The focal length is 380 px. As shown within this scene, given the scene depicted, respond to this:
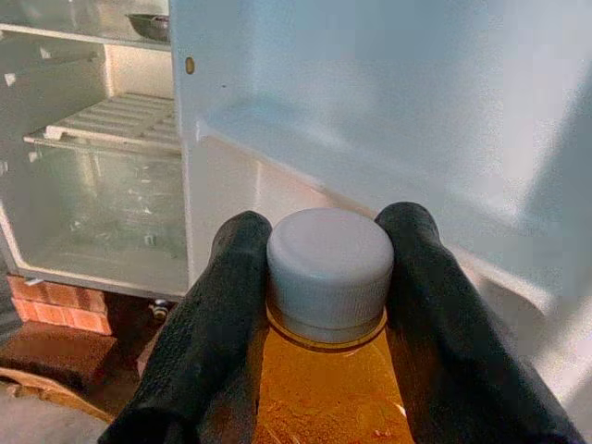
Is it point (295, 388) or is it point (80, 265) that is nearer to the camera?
point (295, 388)

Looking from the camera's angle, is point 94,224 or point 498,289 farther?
point 94,224

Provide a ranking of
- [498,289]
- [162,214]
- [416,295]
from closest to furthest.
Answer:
[416,295] < [498,289] < [162,214]

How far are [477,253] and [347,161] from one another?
126mm

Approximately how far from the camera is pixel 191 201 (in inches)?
15.58

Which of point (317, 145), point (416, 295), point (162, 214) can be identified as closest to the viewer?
point (416, 295)

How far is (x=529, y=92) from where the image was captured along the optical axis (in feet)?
0.697

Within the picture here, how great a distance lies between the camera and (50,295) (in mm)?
753

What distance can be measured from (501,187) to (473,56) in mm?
84

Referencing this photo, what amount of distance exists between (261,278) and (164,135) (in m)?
0.626

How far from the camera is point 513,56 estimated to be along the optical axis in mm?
212

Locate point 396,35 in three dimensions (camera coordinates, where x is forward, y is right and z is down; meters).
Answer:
(0.255, 0.069, -0.126)

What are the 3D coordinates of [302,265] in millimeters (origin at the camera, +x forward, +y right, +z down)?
(74, 1, 10)

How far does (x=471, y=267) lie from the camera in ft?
0.682

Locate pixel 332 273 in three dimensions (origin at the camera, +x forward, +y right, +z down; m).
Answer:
(0.072, 0.007, 0.011)

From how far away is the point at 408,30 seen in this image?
0.248 metres

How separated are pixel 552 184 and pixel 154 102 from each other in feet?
2.486

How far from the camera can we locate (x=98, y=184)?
2.306 feet

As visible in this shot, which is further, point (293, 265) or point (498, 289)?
point (498, 289)

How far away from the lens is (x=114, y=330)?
0.790 meters

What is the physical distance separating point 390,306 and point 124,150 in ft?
2.090

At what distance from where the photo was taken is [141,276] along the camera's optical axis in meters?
0.699

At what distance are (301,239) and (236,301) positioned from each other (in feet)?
0.077
